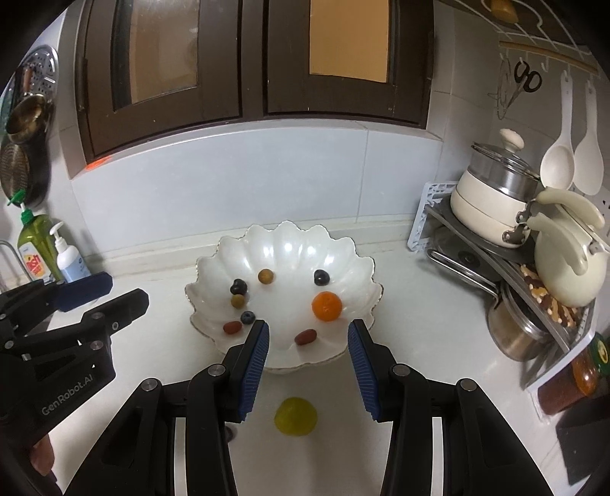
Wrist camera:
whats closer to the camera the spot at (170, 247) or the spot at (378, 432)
The spot at (378, 432)

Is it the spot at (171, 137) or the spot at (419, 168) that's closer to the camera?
The spot at (171, 137)

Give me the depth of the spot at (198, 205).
38.8 cm

